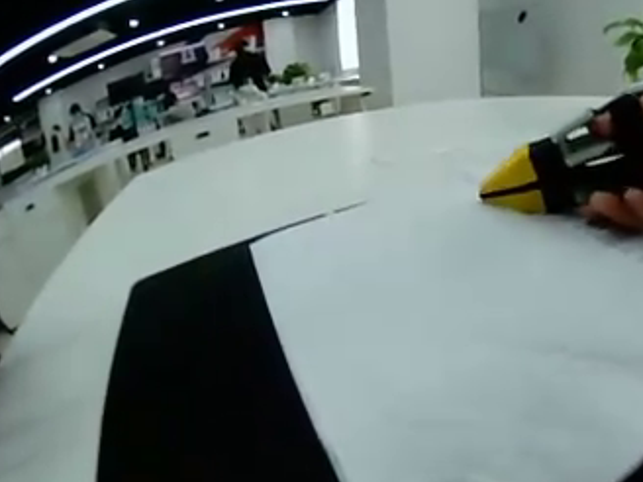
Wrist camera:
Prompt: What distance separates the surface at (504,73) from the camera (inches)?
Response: 126.0

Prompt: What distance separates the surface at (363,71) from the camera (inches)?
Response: 120.0

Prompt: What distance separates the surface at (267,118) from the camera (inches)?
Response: 183.7

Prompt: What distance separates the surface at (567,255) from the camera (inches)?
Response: 8.3

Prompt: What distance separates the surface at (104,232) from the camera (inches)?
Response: 21.8

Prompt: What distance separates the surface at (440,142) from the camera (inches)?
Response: 22.7

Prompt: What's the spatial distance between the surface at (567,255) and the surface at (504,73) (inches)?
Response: 143.0

